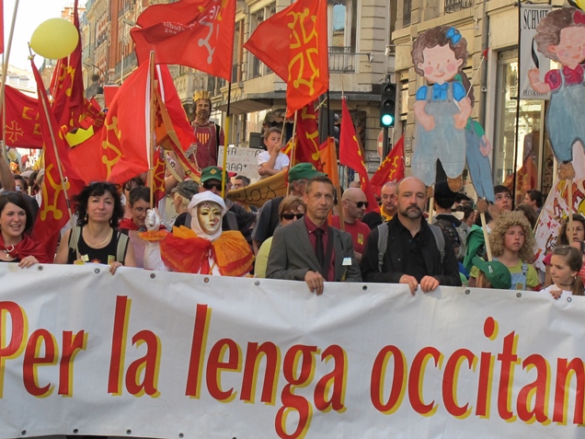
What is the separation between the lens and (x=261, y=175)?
11.2 m

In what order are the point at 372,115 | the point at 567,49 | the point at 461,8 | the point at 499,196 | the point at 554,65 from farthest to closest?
the point at 372,115 → the point at 461,8 → the point at 554,65 → the point at 499,196 → the point at 567,49

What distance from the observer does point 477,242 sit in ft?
25.5

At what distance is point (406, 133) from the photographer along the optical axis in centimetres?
2484

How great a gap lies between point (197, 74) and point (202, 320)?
3840 centimetres

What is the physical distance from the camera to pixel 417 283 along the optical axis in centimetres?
621

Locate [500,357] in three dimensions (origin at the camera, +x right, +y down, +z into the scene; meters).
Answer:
(1.17, 0.78, 6.25)

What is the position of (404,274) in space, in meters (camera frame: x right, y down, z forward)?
(0.64, 0.32, 6.39)

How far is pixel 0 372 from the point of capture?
604cm

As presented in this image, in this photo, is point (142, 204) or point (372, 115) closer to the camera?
point (142, 204)

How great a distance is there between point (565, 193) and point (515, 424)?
166 inches

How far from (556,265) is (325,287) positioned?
152cm

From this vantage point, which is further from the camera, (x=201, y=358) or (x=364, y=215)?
(x=364, y=215)

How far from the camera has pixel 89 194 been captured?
6.78 m

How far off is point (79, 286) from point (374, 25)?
2573 cm

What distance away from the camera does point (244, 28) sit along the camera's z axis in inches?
1480

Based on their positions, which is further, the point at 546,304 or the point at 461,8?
the point at 461,8

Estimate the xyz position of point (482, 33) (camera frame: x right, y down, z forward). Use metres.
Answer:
(3.65, -3.57, 21.31)

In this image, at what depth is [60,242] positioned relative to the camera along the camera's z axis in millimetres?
7073

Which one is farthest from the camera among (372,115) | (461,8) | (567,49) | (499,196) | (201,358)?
(372,115)

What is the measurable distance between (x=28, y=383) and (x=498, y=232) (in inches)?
127

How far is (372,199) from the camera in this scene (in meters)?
11.2

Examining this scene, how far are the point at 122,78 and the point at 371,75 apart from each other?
116ft
